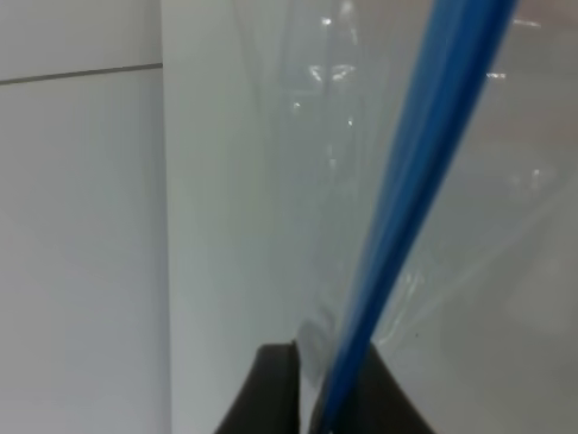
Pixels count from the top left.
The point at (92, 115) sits 0.496 meters from the camera.
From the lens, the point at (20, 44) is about 0.449 meters away.
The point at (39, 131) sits 0.487 meters from the camera.
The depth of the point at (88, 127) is 0.499 meters.
